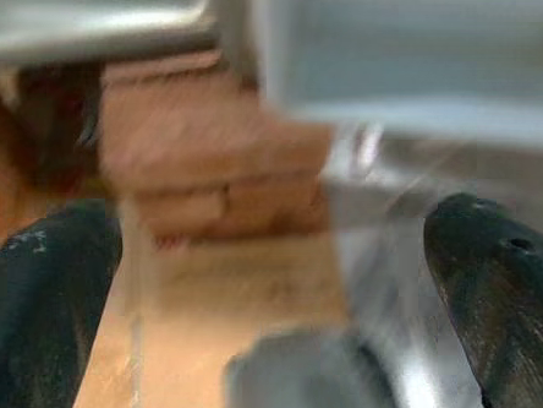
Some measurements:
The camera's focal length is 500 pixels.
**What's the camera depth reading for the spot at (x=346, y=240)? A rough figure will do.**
615 millimetres

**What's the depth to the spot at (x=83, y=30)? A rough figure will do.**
440 millimetres

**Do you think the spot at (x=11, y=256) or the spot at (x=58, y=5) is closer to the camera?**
The spot at (x=11, y=256)

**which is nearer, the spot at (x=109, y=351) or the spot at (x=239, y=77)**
The spot at (x=239, y=77)

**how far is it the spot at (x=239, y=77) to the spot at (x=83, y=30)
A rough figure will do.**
149 millimetres

